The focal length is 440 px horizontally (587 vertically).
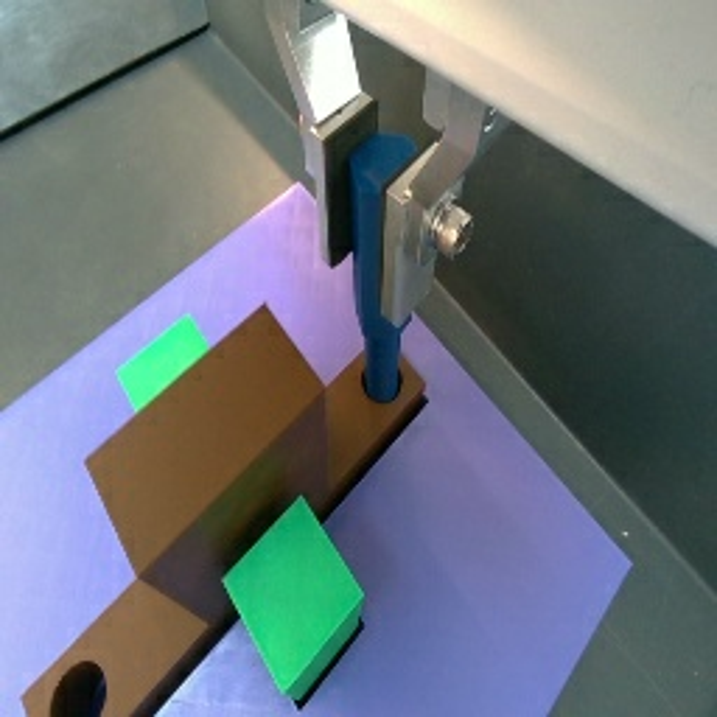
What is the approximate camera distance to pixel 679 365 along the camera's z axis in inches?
8.44

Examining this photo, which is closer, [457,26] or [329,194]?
[457,26]

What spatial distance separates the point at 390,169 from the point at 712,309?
17.1cm

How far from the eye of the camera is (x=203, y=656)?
0.559 ft

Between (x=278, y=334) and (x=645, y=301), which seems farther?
(x=645, y=301)

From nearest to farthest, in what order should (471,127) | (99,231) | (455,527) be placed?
(471,127), (455,527), (99,231)

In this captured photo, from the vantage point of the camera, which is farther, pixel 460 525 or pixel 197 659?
pixel 460 525

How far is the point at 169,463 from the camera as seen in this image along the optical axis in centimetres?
11.6

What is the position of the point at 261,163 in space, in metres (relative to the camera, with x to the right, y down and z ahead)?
(-0.072, -0.118, 0.354)

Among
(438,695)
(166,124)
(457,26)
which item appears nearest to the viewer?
(457,26)

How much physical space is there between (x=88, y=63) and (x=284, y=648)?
16.43 inches

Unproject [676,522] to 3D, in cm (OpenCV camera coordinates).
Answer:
(17.8, 6.7, 23.6)

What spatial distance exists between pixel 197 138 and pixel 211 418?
29.8 cm

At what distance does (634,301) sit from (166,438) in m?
0.22

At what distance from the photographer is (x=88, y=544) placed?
0.601 feet

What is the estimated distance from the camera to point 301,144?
36.4 centimetres

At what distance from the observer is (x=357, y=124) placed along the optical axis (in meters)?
0.13

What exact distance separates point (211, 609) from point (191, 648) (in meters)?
0.02

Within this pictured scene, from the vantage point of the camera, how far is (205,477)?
115mm

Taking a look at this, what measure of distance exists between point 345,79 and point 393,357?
8.5 centimetres

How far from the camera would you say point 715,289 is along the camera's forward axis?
0.20 metres

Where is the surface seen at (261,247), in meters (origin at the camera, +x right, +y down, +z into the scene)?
(-0.050, -0.047, 0.249)

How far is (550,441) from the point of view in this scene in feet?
0.87
